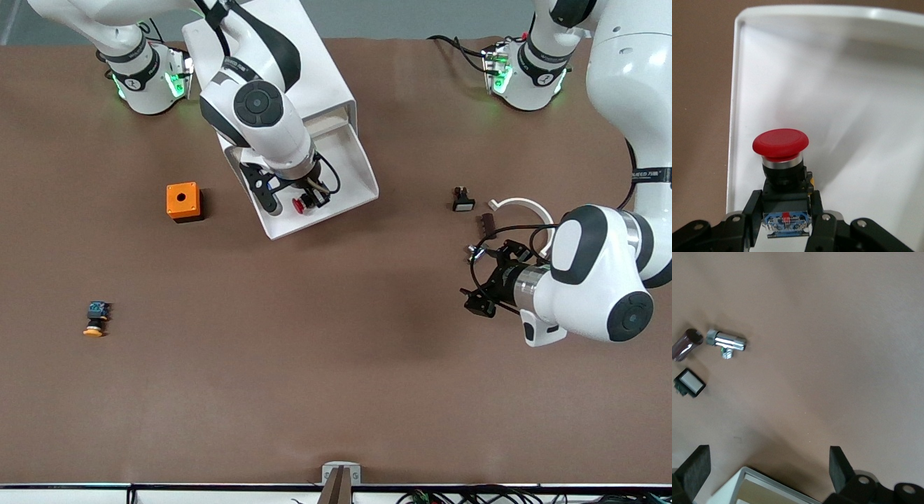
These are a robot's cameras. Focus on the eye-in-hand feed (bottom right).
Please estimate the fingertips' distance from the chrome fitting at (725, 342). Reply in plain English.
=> About 7.8 inches.
